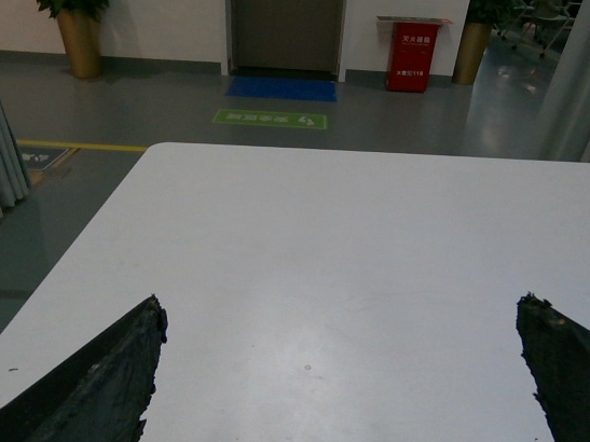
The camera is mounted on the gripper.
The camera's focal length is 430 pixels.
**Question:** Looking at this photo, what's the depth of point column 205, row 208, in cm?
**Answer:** About 54.0 centimeters

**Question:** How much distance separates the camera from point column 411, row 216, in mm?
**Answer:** About 545 millimeters

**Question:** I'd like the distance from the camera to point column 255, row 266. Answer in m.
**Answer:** About 0.441 meters

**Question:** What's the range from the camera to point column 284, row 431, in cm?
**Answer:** About 28.2 centimeters

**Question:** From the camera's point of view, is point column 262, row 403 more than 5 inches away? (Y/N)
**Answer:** Y

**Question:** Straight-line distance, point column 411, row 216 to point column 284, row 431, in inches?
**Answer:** About 13.3 inches

